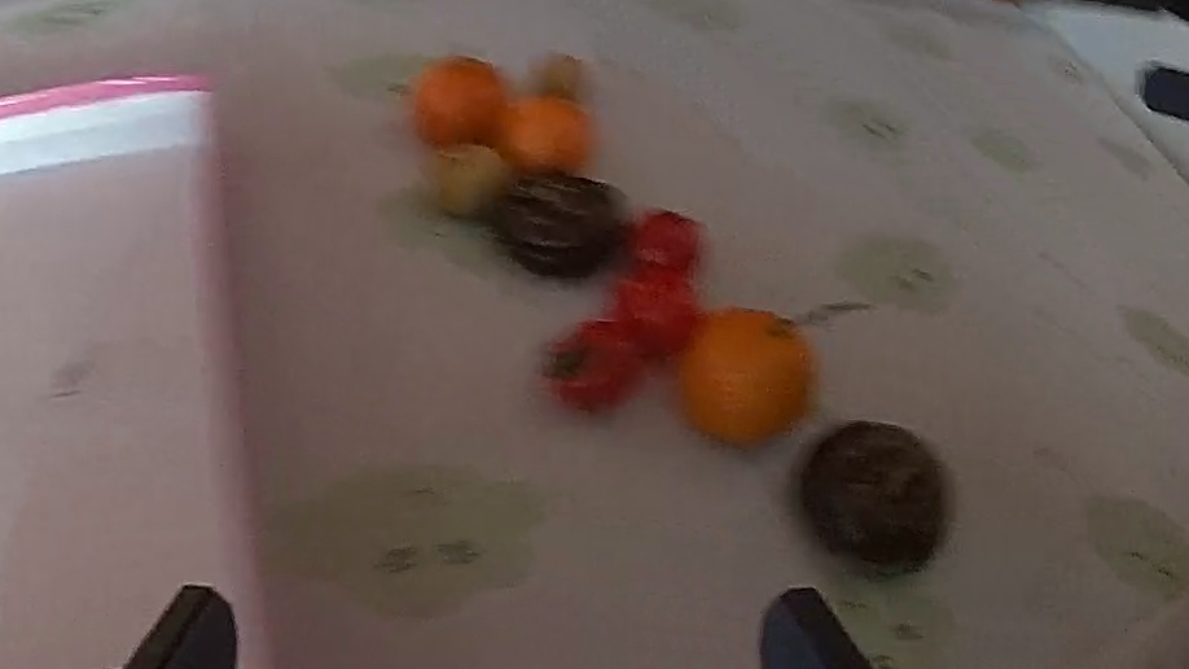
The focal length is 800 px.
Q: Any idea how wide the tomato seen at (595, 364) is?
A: 2.7 centimeters
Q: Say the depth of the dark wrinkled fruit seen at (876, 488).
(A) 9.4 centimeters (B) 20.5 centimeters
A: B
